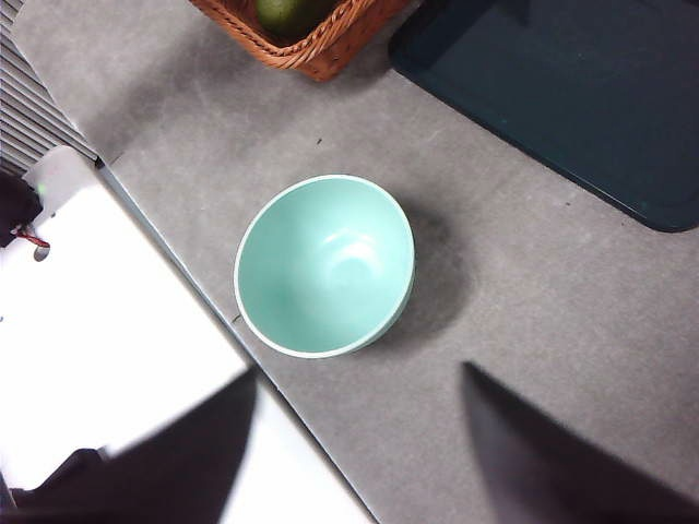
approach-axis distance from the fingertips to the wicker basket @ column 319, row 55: 291 mm
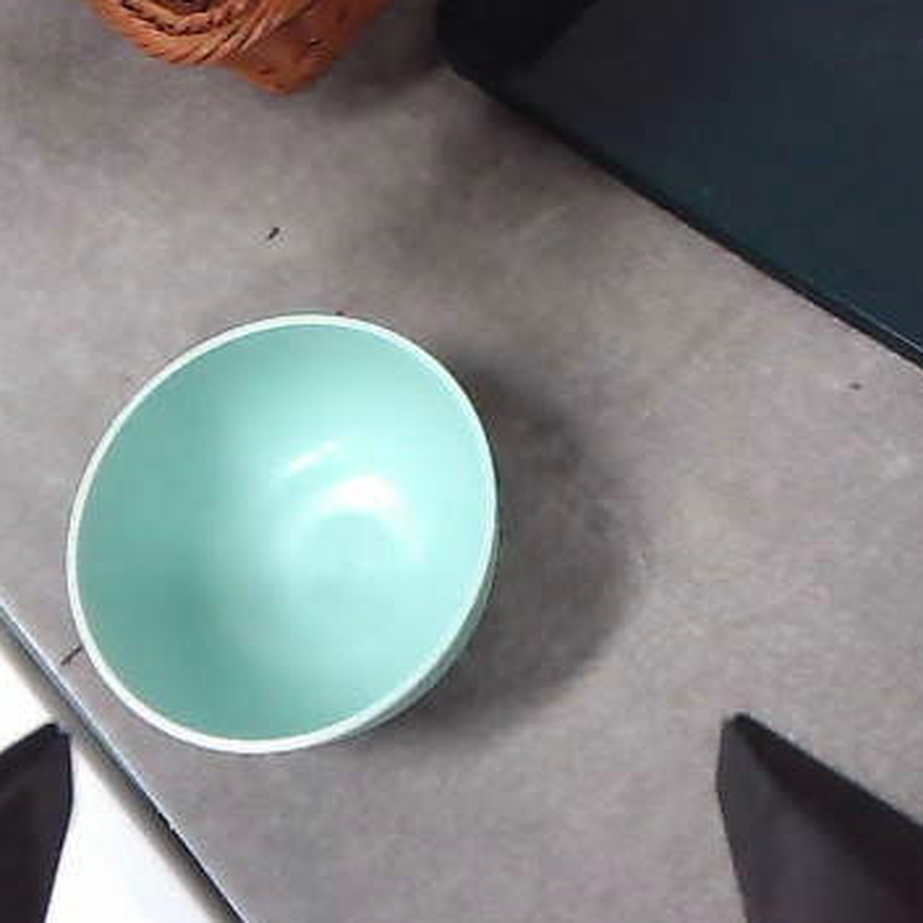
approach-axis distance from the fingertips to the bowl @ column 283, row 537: 226 mm
